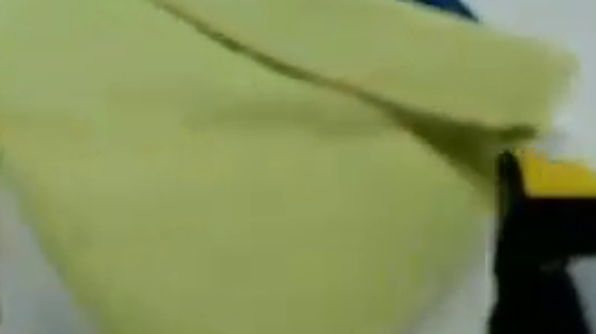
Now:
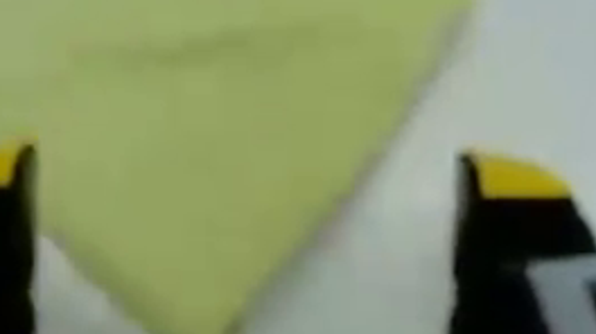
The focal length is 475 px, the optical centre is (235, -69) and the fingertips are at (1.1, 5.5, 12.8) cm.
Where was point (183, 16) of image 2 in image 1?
[249, 53]
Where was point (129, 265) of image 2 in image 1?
out of view
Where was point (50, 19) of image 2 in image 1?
[102, 31]
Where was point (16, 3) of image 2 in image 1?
[66, 6]
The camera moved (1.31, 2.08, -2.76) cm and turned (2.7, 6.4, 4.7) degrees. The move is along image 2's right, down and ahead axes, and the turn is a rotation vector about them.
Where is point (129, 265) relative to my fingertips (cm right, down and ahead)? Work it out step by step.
Same point in image 1: out of view, so can't triangulate
Depth ≈ 13.5 cm
Right of the camera ≈ -3.7 cm
Down from the camera ≈ 11.8 cm
From the fingertips = (right, down, depth) - fingertips = (-3.7, 11.8, 13.5) - (1.1, 5.5, 12.8) = (-4.8, 6.3, 0.7) cm
Between the fingers? no
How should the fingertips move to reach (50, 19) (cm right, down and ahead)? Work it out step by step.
Same point in image 1: (102, 31)
Lens distortion: large, but it mostly cancels out here
Corrected for the turn = (102, 31) rotated by (-2.7, -6.4, -4.7) degrees = (51, 72)
Shift in y = 72 - 19 = 53 px
Pixels from centre = 72 - (-69) = 141 px
Depth = (focal length × move down - pixels from centre × move ahead) / shift = (475 × 2.08 - 141 × (-2.76)) / 53 = (988 - (-389.16)) / 53 = 1377.16 / 53 = 26.0 cm
Right of the camera ≈ -10.8 cm
Down from the camera ≈ 5.1 cm
From the fingertips = (right, down, depth) - fingertips = (-10.8, 5.1, 26.0) - (1.1, 5.5, 12.8) = (-11.9, -0.4, 13.2) cm
Between the fingers? no
